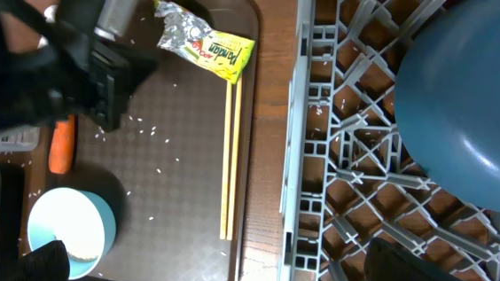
1. Would it be wrong to deny that the carrot is to the right of the snack wrapper, from the camera's perspective?
no
2. To close the horizontal gap between the carrot and the gripper by moving only the gripper, should it be shifted left or right?
left
3. If a waterline drawn on the image rose steadily from its bottom edge, which of the carrot or the snack wrapper would it reach last?
the snack wrapper
